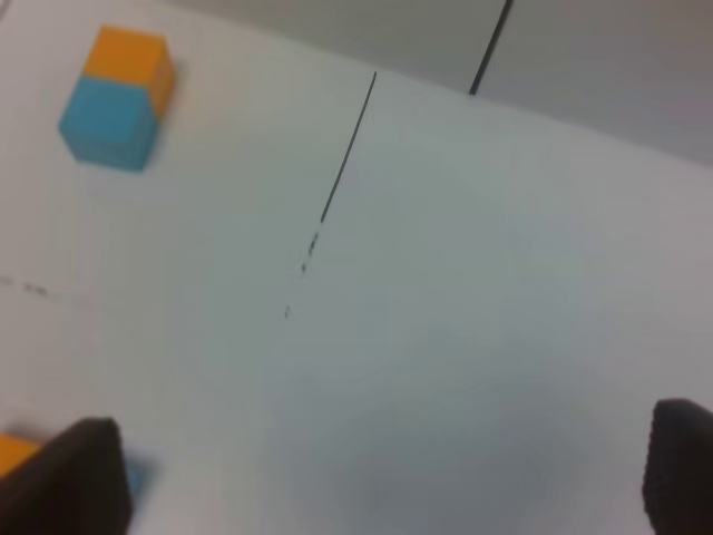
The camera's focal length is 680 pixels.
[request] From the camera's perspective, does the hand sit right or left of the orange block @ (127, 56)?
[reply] right
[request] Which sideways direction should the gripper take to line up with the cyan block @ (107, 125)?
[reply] left
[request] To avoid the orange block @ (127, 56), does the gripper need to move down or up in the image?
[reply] down
